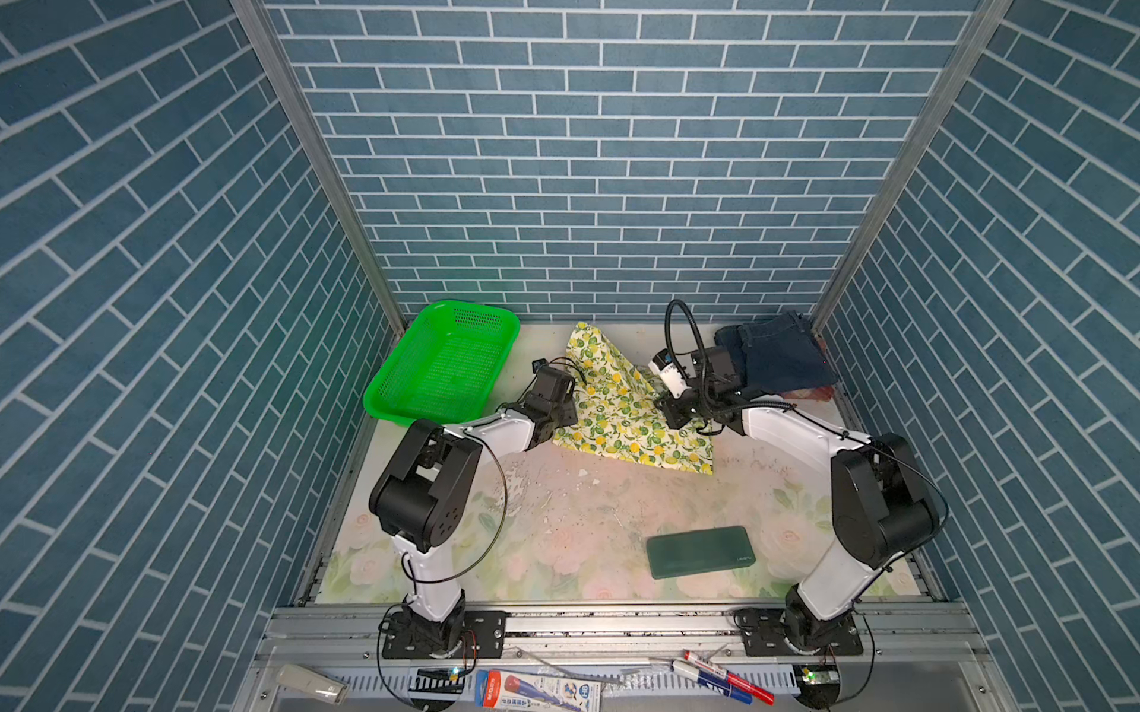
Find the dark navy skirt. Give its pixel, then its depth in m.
(785, 353), 1.094 m
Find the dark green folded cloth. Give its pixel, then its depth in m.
(727, 547), 0.841 m
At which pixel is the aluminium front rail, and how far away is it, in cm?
(296, 652), 75.6 cm
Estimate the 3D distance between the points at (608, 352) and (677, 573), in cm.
50.8
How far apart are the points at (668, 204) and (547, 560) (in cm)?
80.3
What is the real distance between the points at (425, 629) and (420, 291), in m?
0.84
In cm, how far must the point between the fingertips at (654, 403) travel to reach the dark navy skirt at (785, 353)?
39.9
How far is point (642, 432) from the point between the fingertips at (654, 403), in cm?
9.5
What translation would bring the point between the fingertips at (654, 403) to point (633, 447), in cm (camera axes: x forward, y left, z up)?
4.4, 4.0, -10.1
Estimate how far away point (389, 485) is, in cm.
50.9
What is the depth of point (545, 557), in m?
0.84
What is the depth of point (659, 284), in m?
1.18
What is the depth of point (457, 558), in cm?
84.2
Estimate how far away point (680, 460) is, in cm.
96.4
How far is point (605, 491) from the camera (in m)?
0.93
